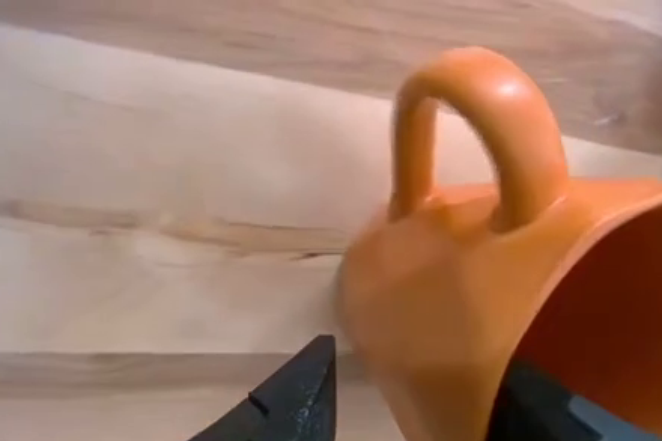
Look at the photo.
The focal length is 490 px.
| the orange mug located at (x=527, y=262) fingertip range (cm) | 4.1 |
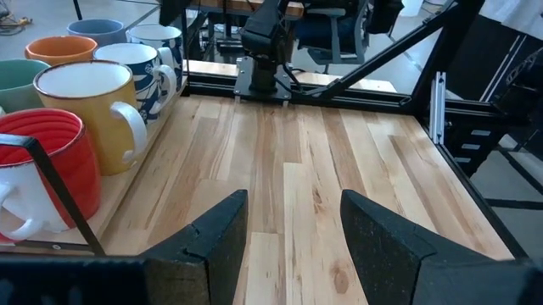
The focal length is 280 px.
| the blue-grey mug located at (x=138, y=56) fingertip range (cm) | 37.4 |
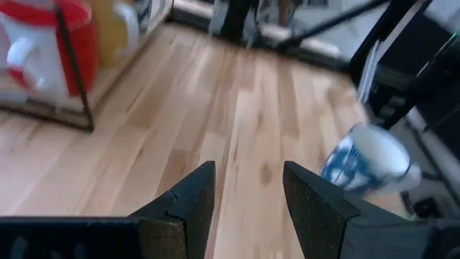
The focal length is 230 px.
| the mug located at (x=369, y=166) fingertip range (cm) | 24.3 |
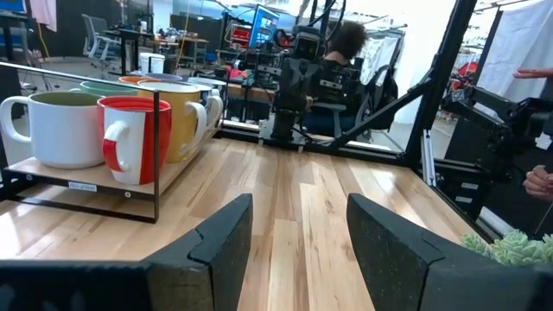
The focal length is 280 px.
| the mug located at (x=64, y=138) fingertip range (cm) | 38.3 |
